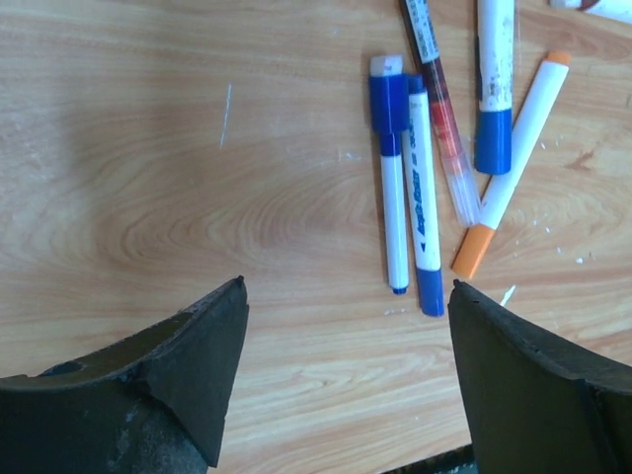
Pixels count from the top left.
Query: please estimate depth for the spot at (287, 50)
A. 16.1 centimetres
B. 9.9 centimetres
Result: A
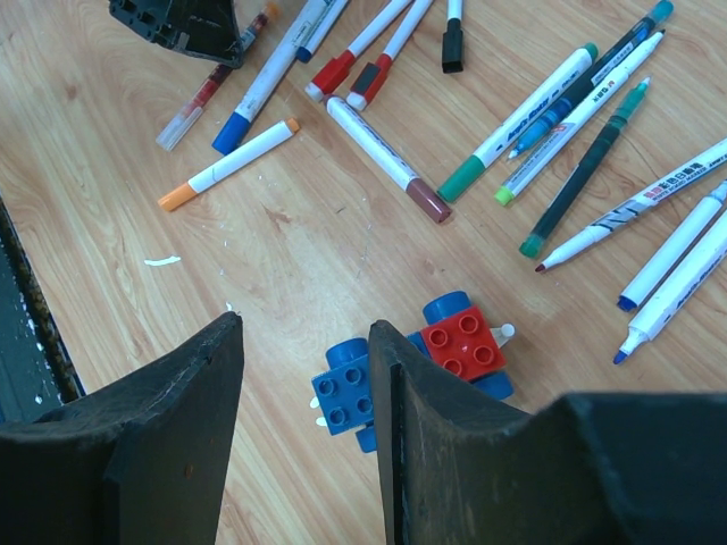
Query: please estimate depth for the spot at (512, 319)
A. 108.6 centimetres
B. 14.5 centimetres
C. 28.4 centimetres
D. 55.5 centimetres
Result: C
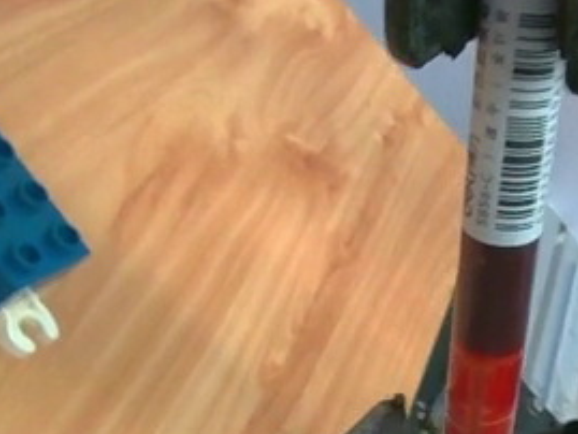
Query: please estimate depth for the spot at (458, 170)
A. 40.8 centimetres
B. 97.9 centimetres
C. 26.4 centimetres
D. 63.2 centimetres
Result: D
